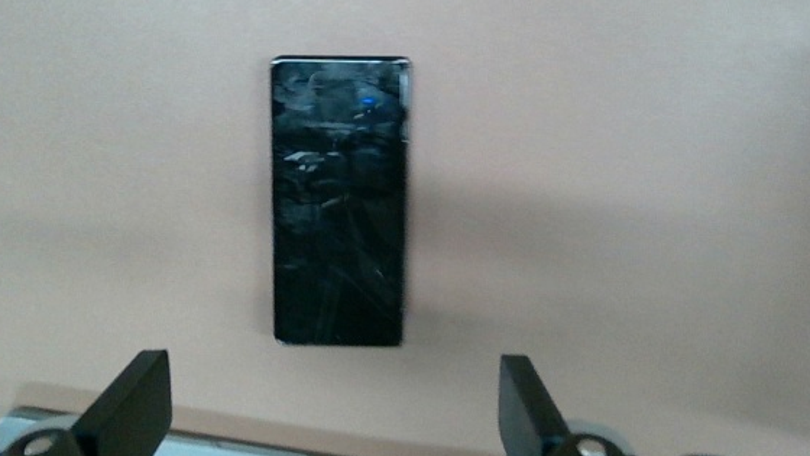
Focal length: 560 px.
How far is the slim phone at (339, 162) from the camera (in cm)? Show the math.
True span: about 15.5 cm
Edges: (339, 57), (339, 345)
Span in pixels = 345 - 57 = 288 px
Depth = focal length * true span / span in pixels = 560 * 15.5 / 288 = 30.1 cm
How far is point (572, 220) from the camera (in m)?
0.310
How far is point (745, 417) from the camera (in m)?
0.332
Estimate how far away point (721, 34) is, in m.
0.294
